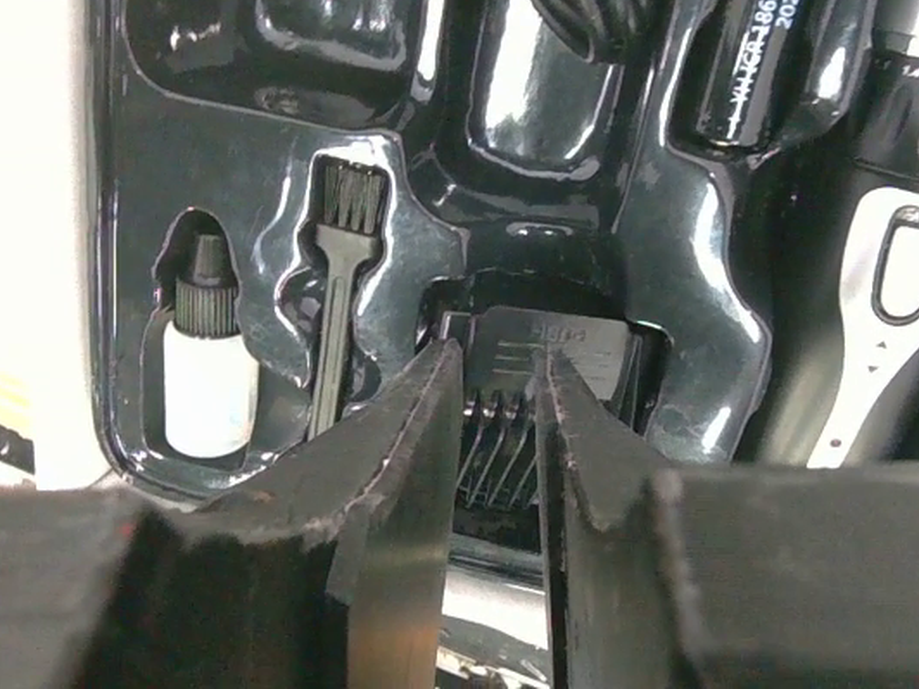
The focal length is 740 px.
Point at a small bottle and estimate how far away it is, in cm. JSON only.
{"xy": [211, 368], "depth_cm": 16.5}
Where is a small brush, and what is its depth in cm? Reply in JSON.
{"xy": [353, 187], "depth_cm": 14.7}
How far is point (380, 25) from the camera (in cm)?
17.5
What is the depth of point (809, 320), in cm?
14.9
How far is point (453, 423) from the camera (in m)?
0.134
